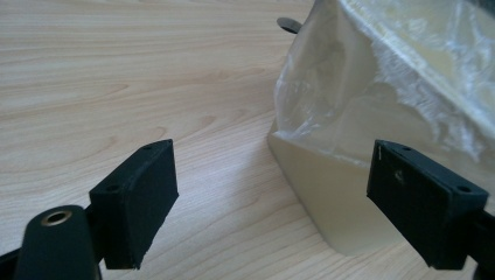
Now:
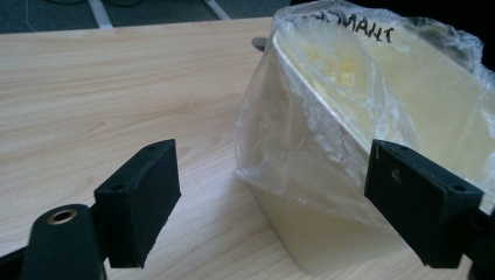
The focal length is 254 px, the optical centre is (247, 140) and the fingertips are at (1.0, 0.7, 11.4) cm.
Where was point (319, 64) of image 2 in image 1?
[381, 11]
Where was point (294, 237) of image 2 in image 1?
[325, 214]
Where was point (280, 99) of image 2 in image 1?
[333, 52]
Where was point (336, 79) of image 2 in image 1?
[402, 27]
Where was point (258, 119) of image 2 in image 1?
[302, 78]
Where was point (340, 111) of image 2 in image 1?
[412, 54]
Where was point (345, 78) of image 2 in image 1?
[412, 25]
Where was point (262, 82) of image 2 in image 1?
[310, 35]
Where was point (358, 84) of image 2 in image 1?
[431, 30]
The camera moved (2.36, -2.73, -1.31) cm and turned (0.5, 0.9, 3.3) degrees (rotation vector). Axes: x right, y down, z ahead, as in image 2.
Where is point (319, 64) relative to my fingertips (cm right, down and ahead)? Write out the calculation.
In image 1: (381, 11)
Lens distortion: small
With the camera's turn undone = (381, 11) rotated by (-0.5, -0.9, -3.3) degrees = (368, 7)
Parallax in y = 7 - 64 = -57 px
Pixels from centre = 7 - 140 = -133 px
Depth = (focal length * move down - pixels from centre * move ahead) / parallax = (254 * (-2.73) - (-133) * (-1.31)) / (-57) = (-693.42 - 174.23) / (-57) = -867.65 / (-57) = 15.2 cm
Right of the camera = (x - centre x) * depth / focal length = (319 - 247) * 15.2 / 254 = 4.3 cm
Down from the camera = (y - centre y) * depth / focal length = (64 - 140) * 15.2 / 254 = -4.5 cm
Offset = (right, down, depth) - fingertips = (4.3, -4.5, 15.2) - (1.0, 0.7, 11.4) = (3.3, -5.2, 3.8) cm
Between the fingers? no
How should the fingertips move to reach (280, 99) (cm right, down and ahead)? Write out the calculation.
In image 1: (333, 52)
Lens distortion: small
With the camera's turn undone = (333, 52) rotated by (-0.5, -0.9, -3.3) degrees = (323, 50)
Parallax in y = 50 - 99 = -49 px
Pixels from centre = 50 - 140 = -90 px
Depth = (focal length * move down - pixels from centre * move ahead) / parallax = (254 * (-2.73) - (-90) * (-1.31)) / (-49) = (-693.42 - 117.9) / (-49) = -811.32 / (-49) = 16.6 cm
Right of the camera = (x - centre x) * depth / focal length = (280 - 247) * 16.6 / 254 = 2.2 cm
Down from the camera = (y - centre y) * depth / focal length = (99 - 140) * 16.6 / 254 = -2.7 cm
Offset = (right, down, depth) - fingertips = (2.2, -2.7, 16.6) - (1.0, 0.7, 11.4) = (1.2, -3.4, 5.2) cm
Between the fingers? no
